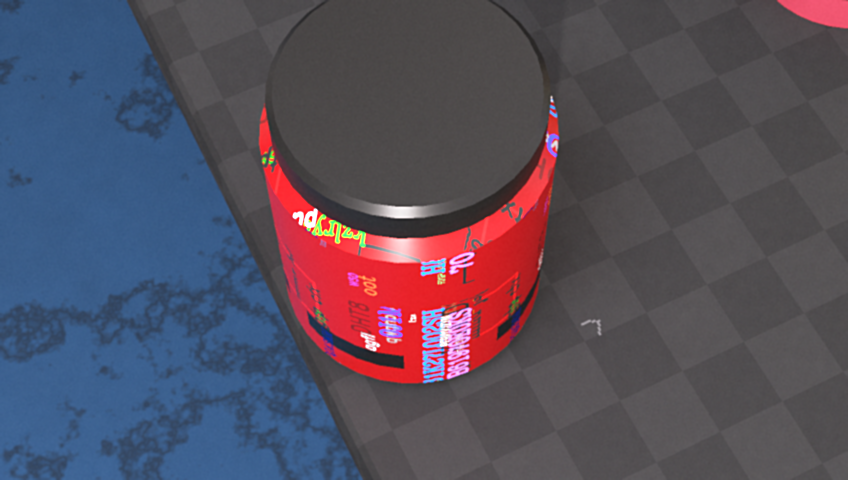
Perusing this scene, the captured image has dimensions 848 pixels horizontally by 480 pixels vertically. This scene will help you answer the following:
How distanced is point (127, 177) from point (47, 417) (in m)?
0.231

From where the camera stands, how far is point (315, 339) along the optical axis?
1.519ft

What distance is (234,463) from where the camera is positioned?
1218 millimetres

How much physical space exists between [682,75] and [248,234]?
0.515ft

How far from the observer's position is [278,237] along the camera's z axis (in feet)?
1.423

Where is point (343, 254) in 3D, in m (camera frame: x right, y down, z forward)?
(-0.021, 0.004, 0.392)

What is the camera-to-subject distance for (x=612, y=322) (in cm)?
47.5

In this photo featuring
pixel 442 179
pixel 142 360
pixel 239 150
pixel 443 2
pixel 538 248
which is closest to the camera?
pixel 442 179

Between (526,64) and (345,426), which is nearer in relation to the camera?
(526,64)

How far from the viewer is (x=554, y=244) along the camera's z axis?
1.602ft

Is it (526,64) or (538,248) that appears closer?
(526,64)

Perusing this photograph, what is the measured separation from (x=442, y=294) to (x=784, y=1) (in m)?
0.198

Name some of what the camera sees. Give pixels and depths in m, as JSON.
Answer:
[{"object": "jar", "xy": [410, 180], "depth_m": 0.377}]

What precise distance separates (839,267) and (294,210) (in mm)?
189

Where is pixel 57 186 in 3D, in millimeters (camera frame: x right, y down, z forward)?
(-324, -47, 1339)

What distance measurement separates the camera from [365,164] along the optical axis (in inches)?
14.92

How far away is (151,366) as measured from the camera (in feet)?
4.127

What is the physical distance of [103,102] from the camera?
4.528 feet
